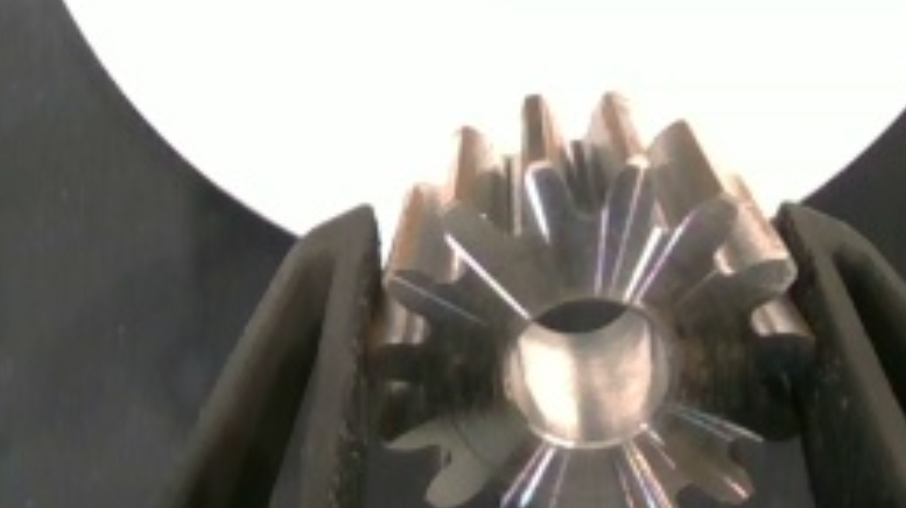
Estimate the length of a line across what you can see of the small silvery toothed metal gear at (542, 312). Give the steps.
Physical size ≈ 3.8 cm
Edge pixels: (393, 252), (756, 399)
Size in pixels = √((756 − 393)² + (399 − 252)²) = 392 px
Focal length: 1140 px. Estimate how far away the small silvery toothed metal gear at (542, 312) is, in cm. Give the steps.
Depth = focal length × physical size / size in pixels = 1140 × 3.8 / 392 = 11.1 cm
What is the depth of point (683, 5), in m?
0.16
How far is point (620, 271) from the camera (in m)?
0.10
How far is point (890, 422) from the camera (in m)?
0.09
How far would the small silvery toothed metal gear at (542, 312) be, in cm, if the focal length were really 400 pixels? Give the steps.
Depth = focal length × physical size / size in pixels = 400 × 3.8 / 392 = 3.9 cm
